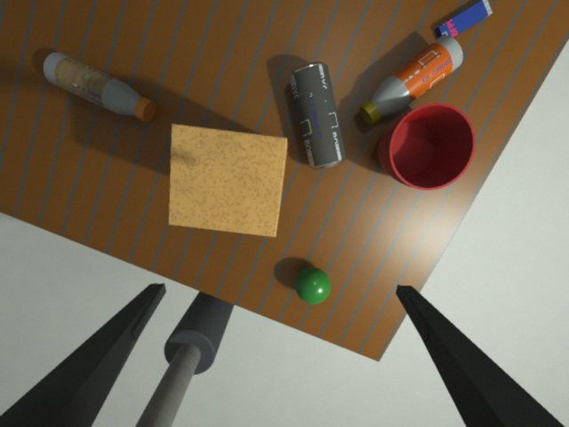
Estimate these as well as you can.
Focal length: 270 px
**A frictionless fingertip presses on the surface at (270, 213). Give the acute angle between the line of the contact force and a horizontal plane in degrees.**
90

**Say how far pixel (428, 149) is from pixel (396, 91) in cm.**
11.0

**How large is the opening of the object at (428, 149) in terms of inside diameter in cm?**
10.1

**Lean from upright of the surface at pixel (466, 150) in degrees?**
2

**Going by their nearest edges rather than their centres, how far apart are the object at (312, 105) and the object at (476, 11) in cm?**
16.2

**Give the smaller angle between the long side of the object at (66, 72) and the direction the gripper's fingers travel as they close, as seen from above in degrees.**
24

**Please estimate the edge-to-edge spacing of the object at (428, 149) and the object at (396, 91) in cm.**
0.8

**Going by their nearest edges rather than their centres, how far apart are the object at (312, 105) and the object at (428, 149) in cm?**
4.8

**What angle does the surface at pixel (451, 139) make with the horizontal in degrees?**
82

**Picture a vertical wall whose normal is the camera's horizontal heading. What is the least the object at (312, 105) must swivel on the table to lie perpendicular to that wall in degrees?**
17

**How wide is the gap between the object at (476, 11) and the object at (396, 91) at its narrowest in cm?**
1.1

